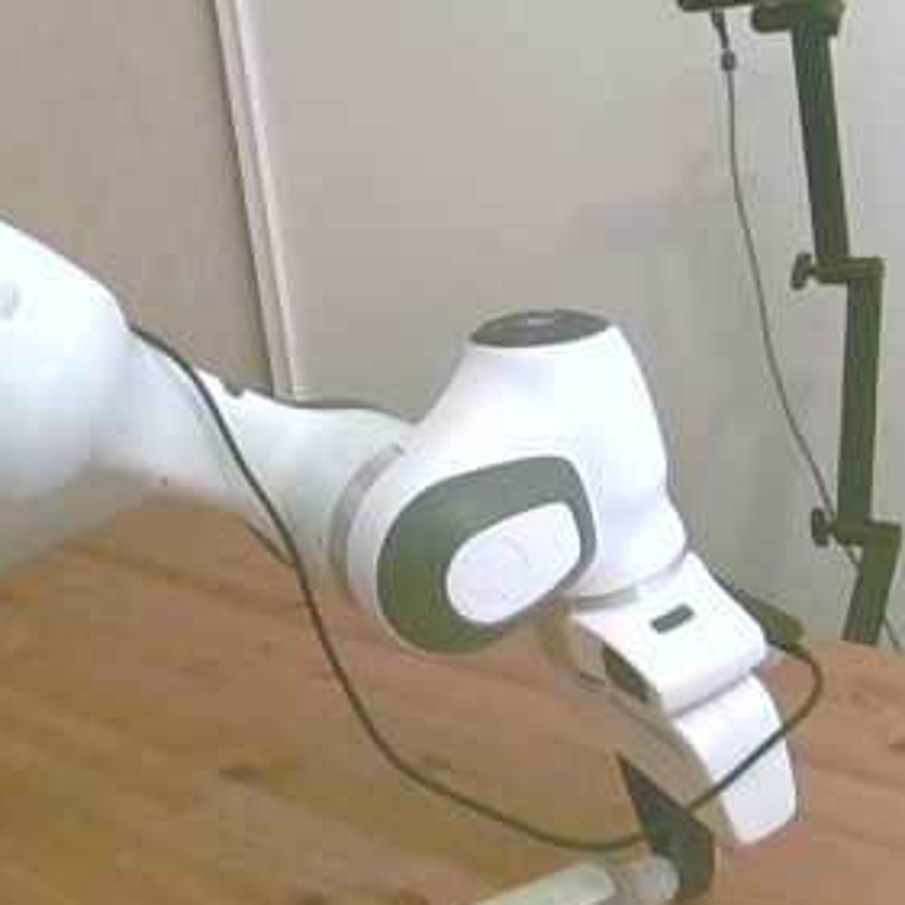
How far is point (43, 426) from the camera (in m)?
0.45
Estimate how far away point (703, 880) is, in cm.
69.0
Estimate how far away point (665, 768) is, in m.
0.63
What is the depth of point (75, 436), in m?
0.46
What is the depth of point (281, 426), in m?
0.64
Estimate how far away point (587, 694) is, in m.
0.70
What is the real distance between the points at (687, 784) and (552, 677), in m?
0.14
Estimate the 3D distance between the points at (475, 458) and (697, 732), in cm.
16.3
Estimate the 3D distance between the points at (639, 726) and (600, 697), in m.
0.04
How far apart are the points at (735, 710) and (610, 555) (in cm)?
8.9
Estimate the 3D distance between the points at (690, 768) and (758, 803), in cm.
3.5
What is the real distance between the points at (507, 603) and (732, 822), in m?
0.15
